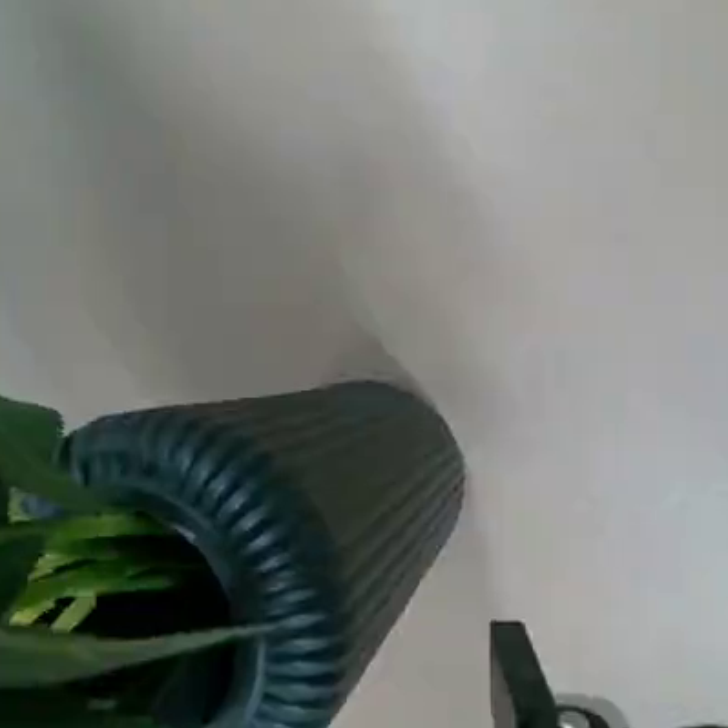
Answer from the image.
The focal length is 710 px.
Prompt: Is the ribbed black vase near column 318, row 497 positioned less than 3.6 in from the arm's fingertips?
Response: yes

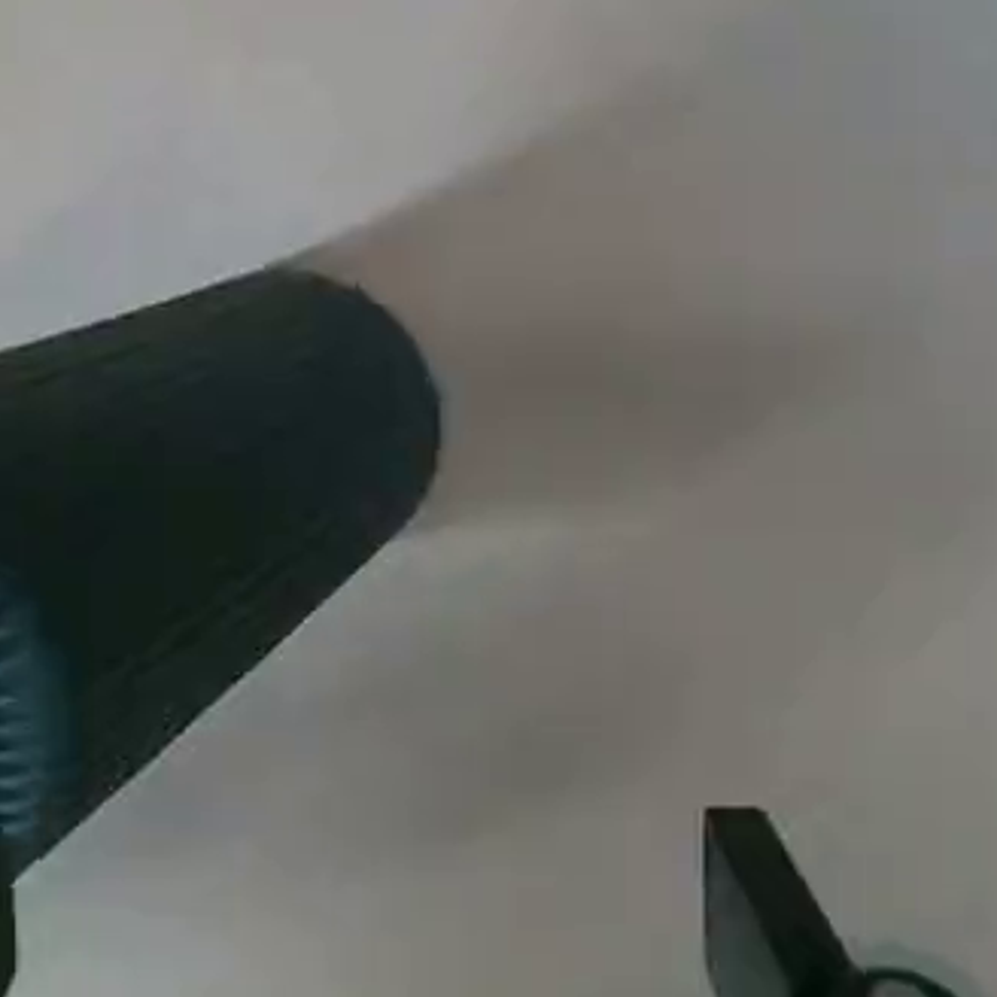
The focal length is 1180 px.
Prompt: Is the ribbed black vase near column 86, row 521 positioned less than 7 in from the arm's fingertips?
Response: yes

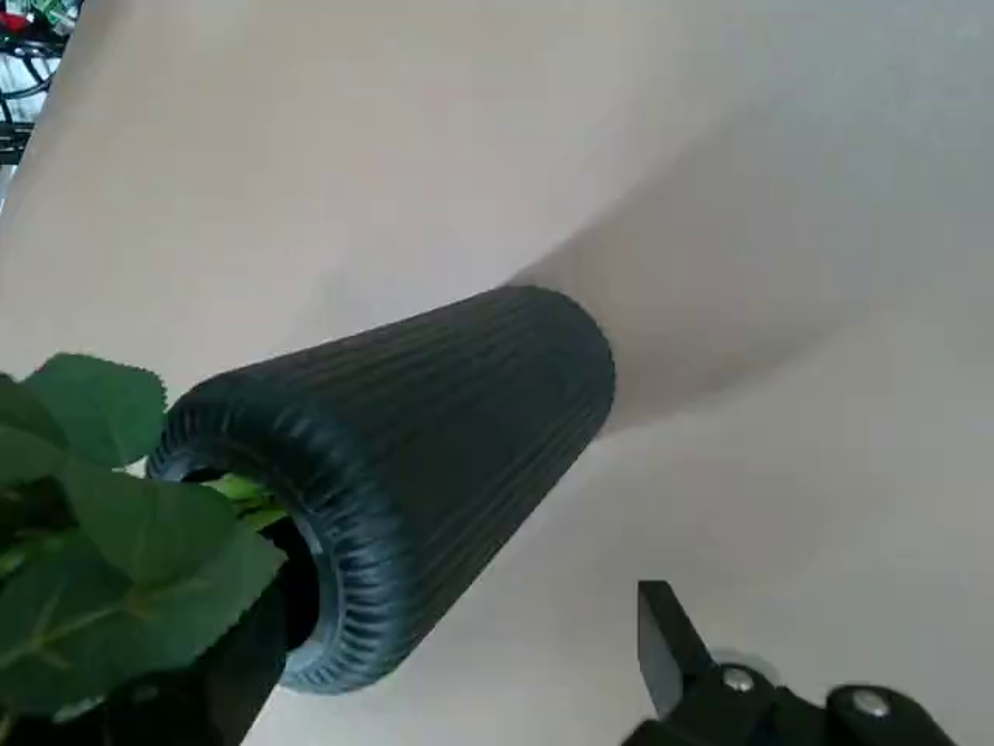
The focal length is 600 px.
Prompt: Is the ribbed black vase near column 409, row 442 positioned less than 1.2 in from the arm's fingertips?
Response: no

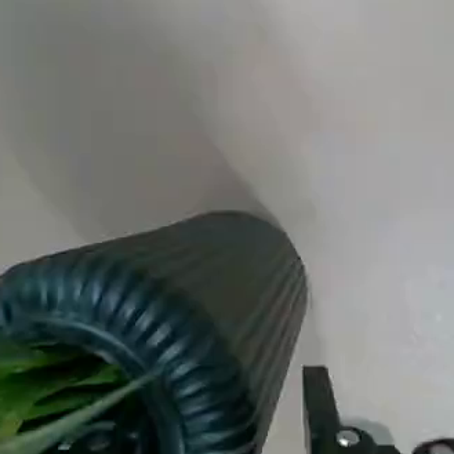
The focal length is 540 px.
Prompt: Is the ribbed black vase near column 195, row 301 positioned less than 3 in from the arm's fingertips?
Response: yes

